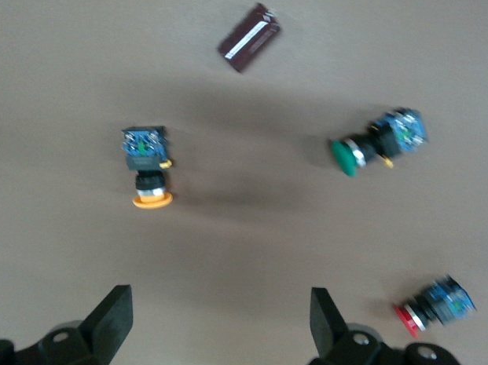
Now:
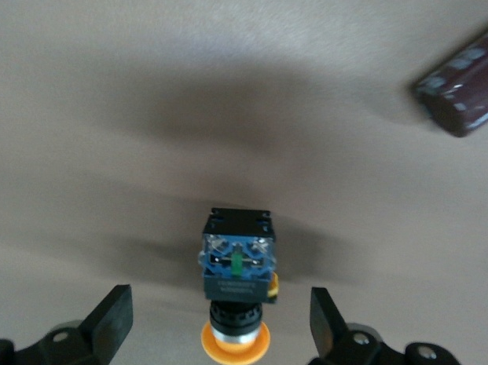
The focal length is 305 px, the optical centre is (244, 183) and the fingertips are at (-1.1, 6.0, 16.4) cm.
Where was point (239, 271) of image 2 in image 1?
[143, 152]
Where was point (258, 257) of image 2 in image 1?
[151, 143]
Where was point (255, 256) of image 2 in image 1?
[149, 143]
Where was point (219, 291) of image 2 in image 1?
[134, 164]
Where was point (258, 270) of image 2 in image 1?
[153, 150]
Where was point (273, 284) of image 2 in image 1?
[164, 161]
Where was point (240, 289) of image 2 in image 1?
[145, 162]
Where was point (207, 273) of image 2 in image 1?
[127, 154]
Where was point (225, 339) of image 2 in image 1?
[143, 194]
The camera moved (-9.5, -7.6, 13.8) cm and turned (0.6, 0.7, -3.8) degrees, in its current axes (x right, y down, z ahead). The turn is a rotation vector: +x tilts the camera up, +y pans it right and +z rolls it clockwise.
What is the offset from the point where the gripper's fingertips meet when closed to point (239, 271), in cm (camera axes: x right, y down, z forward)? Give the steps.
In image 1: (143, 152)
Lens distortion: small
Corrected for the turn = (143, 152) rotated by (-0.6, -0.7, 3.8) degrees = (141, 148)
Shift in y = 148 − 271 = -123 px
Pixels from centre = 148 − 183 = -35 px
Depth = (focal length × move down − pixels from centre × move ahead) / shift = (305 × (-7.6) − (-35) × 13.8) / (-123) = (-2318 − (-483)) / (-123) = -1835 / (-123) = 14.9 cm
Right of the camera = (x − centre x) × depth / focal length = (239 − 244) × 14.9 / 305 = -0.2 cm
Down from the camera = (y − centre y) × depth / focal length = (271 − 183) × 14.9 / 305 = 4.3 cm
From the fingertips = (right, down, depth) − fingertips = (-0.2, 4.3, 14.9) − (-1.1, 6.0, 16.4) = (0.9, -1.7, -1.5) cm
Would closing now pinch that exact spot? maybe
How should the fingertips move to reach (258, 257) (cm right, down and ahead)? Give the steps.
In image 1: (151, 143)
Lens distortion: small
Corrected for the turn = (151, 143) rotated by (-0.6, -0.7, 3.8) degrees = (150, 140)
Shift in y = 140 − 257 = -117 px
Pixels from centre = 140 − 183 = -43 px
Depth = (focal length × move down − pixels from centre × move ahead) / shift = (305 × (-7.6) − (-43) × 13.8) / (-117) = (-2318 − (-593.4)) / (-117) = -1724.6 / (-117) = 14.7 cm
Right of the camera = (x − centre x) × depth / focal length = (258 − 244) × 14.7 / 305 = 0.7 cm
Down from the camera = (y − centre y) × depth / focal length = (257 − 183) × 14.7 / 305 = 3.6 cm
From the fingertips = (right, down, depth) − fingertips = (0.7, 3.6, 14.7) − (-1.1, 6.0, 16.4) = (1.8, -2.4, -1.7) cm
Would closing now pinch that exact spot? no
